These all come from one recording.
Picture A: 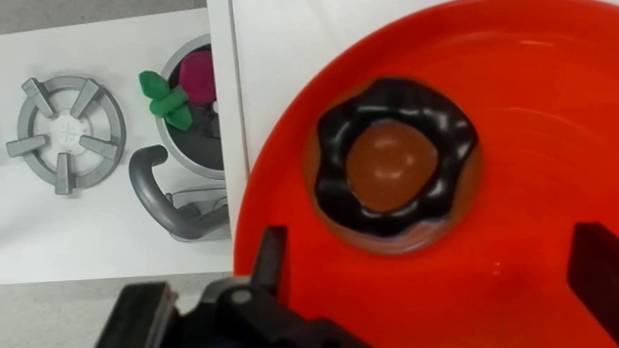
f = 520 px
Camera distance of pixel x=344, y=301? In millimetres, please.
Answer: 195
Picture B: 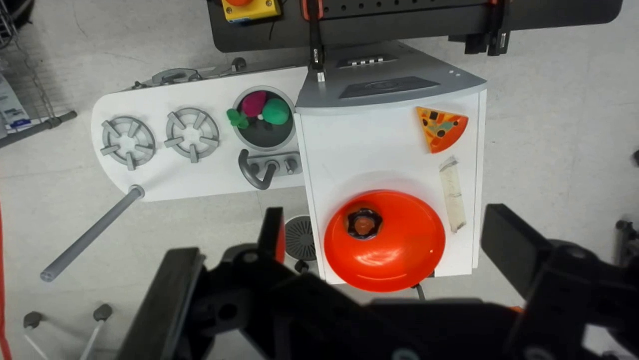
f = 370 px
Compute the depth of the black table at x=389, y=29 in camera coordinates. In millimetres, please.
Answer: 556
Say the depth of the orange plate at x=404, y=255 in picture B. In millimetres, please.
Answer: 590
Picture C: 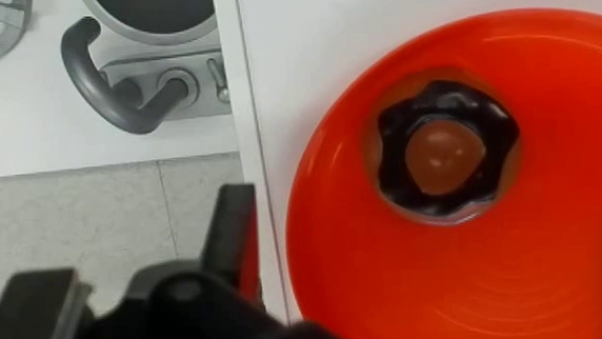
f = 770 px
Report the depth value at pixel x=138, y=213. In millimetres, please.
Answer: 1265
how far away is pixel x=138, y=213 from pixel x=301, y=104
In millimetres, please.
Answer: 988
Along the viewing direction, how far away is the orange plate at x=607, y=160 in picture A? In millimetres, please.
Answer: 172
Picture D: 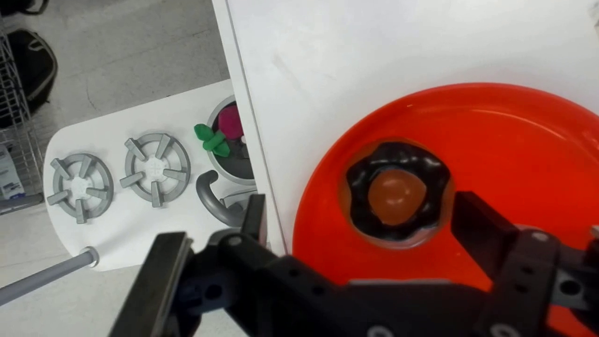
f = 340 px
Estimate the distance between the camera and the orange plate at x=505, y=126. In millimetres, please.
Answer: 183
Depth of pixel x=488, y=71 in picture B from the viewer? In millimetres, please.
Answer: 1247
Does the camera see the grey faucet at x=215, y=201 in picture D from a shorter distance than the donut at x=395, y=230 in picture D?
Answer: No
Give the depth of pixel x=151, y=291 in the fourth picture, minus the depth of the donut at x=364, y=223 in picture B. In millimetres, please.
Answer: -457
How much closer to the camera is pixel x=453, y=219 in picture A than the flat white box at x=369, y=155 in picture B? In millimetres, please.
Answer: 358
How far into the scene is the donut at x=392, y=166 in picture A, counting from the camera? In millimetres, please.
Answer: 166
